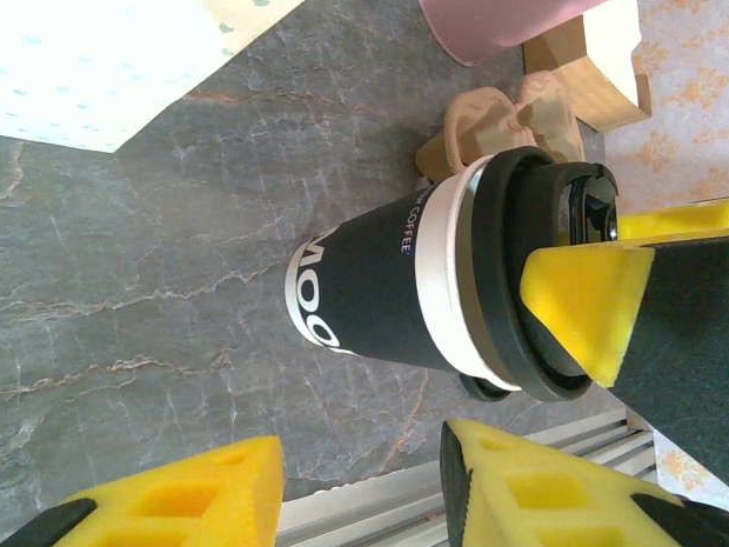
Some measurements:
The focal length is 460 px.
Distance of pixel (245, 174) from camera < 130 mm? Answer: No
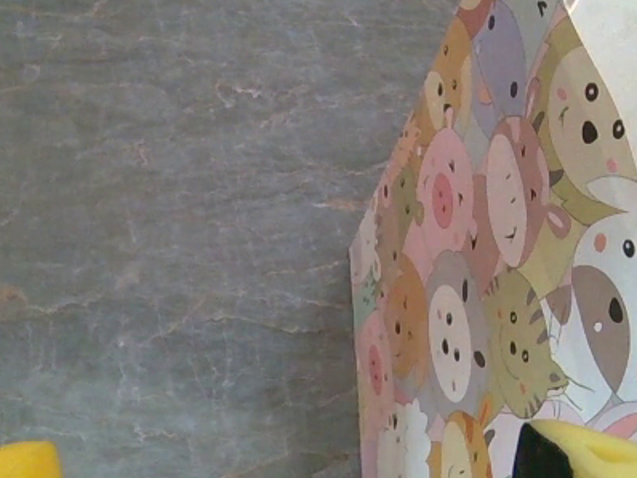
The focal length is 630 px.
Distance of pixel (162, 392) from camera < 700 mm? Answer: Yes
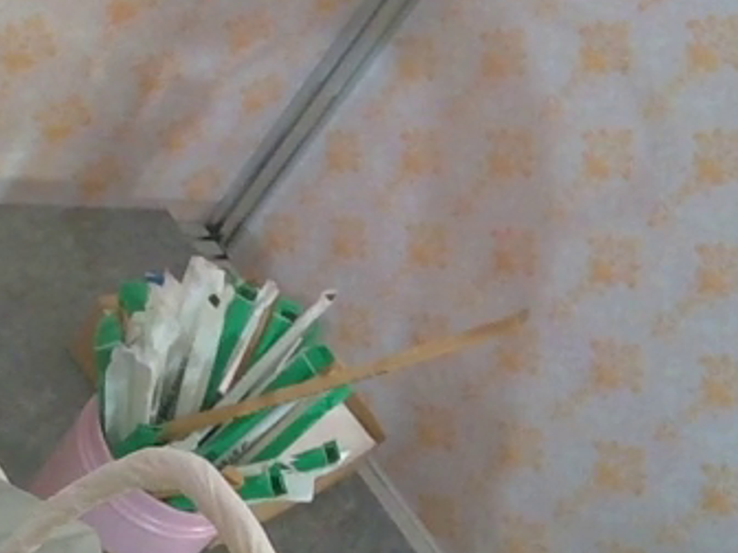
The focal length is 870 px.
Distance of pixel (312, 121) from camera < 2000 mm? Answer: Yes
